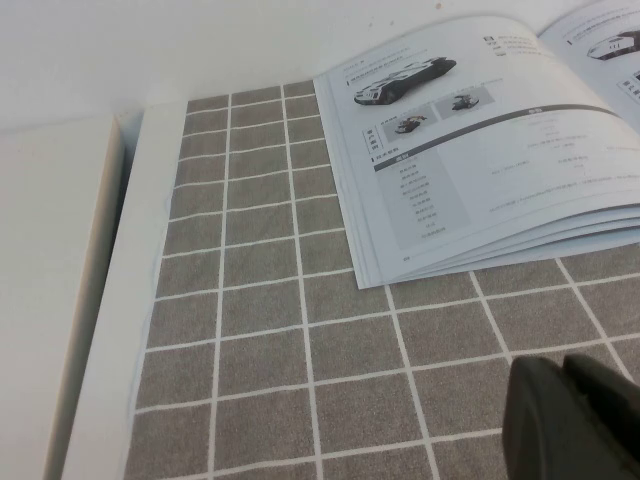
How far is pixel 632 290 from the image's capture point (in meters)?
0.32

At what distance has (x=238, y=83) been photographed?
553mm

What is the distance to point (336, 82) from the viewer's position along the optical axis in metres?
0.54

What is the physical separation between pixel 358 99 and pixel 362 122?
3.6 centimetres

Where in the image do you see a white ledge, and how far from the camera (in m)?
[70, 300], 0.375 m

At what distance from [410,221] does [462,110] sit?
0.382 ft

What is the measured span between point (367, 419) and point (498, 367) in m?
0.07

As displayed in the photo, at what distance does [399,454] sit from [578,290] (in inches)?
5.36

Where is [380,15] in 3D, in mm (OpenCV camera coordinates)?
(56, -203, 529)

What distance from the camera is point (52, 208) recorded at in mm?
454

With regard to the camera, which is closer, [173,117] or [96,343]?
[96,343]

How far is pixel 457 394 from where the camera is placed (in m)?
0.29

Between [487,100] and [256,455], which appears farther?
[487,100]

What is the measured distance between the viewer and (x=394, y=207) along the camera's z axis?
1.277 feet

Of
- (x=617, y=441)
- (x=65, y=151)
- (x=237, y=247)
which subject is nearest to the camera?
(x=617, y=441)

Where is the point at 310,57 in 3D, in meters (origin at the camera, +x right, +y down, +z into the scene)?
(-0.005, -0.172, 0.545)

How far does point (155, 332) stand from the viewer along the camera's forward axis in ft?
1.13

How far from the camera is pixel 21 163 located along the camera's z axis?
1.678 ft
